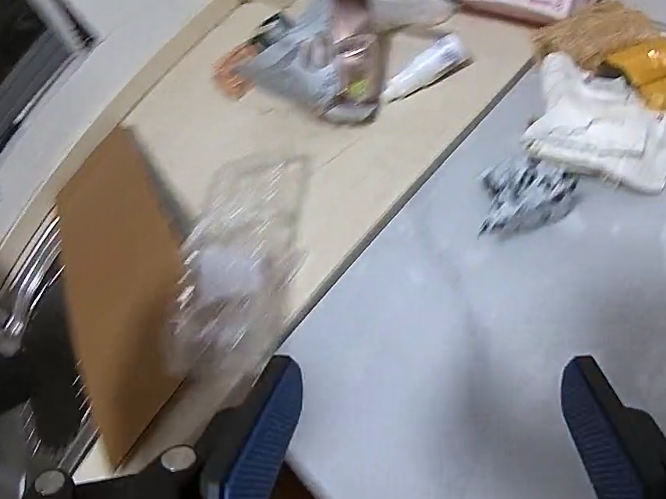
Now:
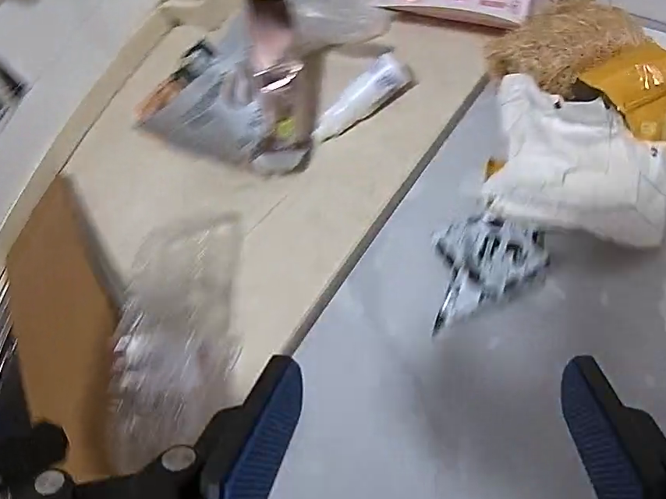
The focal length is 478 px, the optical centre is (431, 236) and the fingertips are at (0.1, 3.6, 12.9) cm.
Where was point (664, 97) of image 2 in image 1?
out of view
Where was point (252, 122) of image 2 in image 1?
[326, 82]
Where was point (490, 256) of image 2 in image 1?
[527, 185]
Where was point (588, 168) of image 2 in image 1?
[608, 120]
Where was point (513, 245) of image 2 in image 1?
[546, 180]
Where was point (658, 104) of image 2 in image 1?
[665, 81]
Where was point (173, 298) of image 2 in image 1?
[242, 220]
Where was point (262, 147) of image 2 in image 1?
[335, 102]
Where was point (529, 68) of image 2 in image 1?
[566, 50]
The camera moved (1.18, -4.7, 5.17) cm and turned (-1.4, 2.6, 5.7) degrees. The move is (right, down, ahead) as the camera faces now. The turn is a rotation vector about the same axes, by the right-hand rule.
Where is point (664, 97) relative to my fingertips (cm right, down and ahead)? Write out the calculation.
Same point in image 1: out of view, so can't triangulate
Depth: about 18.5 cm
Right of the camera: about 10.2 cm
Down from the camera: about -6.0 cm
From the fingertips = (right, down, depth) - fingertips = (10.2, -6.0, 18.5) - (0.1, 3.6, 12.9) = (10.1, -9.6, 5.6) cm
Would the fingertips close on that exact spot? no
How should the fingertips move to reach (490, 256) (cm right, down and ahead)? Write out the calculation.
Same point in image 1: (527, 185)
Lens distortion: small
With the camera's turn undone = (527, 185) rotated by (1.4, -2.6, -5.7) degrees = (499, 165)
Shift in y = 165 - 256 = -91 px
Pixels from centre = 165 - 236 = -71 px
Depth = (focal length * move down - pixels from centre * move ahead) / shift = (478 * (-4.7) - (-71) * 5.17) / (-91) = (-2246.6 - (-367.07)) / (-91) = -1879.53 / (-91) = 20.7 cm
Right of the camera = (x - centre x) * depth / focal length = (490 - 431) * 20.7 / 478 = 2.6 cm
Down from the camera = (y - centre y) * depth / focal length = (256 - 236) * 20.7 / 478 = 0.9 cm
From the fingertips = (right, down, depth) - fingertips = (2.6, 0.9, 20.7) - (0.1, 3.6, 12.9) = (2.5, -2.7, 7.8) cm
Would the fingertips close on that exact spot? no
